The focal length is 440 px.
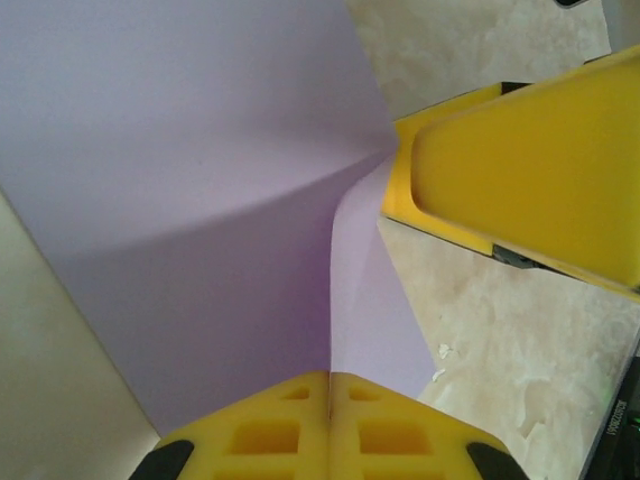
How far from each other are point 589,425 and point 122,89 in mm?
345

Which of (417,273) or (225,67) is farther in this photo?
(417,273)

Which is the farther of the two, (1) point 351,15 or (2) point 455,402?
(2) point 455,402

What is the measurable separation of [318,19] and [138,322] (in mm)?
116

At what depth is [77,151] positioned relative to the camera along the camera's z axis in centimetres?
9.8

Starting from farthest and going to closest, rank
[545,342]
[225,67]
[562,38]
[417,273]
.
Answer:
1. [562,38]
2. [545,342]
3. [417,273]
4. [225,67]

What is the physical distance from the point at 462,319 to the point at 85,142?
0.165 metres

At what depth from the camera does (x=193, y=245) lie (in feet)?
0.374

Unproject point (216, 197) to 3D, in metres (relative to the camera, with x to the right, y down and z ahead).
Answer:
(-0.028, -0.011, 0.120)

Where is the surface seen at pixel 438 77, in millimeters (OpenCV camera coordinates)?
(56, -77, 207)

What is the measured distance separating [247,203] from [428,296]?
0.094m

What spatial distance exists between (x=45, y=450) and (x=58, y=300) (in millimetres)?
30

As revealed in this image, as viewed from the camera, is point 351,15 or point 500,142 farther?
point 351,15

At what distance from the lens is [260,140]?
0.431ft

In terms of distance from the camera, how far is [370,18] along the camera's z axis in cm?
17.5

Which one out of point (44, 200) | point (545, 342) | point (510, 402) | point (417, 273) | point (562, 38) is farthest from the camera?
point (562, 38)

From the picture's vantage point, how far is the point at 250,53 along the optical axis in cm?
13.2

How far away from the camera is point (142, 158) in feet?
0.352

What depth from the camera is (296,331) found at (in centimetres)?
13.5

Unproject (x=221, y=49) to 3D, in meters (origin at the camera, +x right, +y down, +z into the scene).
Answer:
(-0.028, -0.054, 0.125)

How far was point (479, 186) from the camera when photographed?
7.0cm

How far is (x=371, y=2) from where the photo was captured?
0.176 meters

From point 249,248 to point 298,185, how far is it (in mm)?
28
